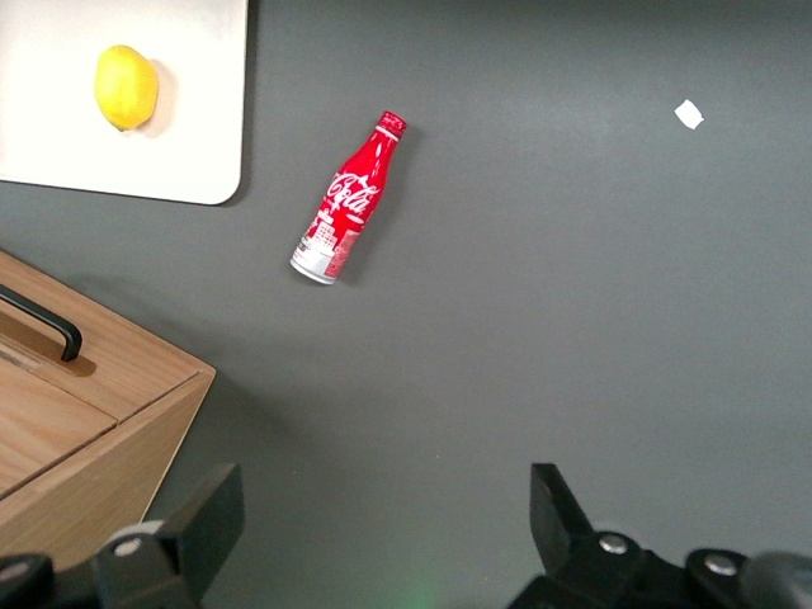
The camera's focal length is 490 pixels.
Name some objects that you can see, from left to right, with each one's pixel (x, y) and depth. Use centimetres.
- white tray: [53, 133]; 54.1 cm
- wooden box: [88, 442]; 38.6 cm
- yellow lemon: [126, 85]; 48.1 cm
- red coca-cola bottle: [354, 192]; 48.5 cm
- white paper scrap: [689, 114]; 51.2 cm

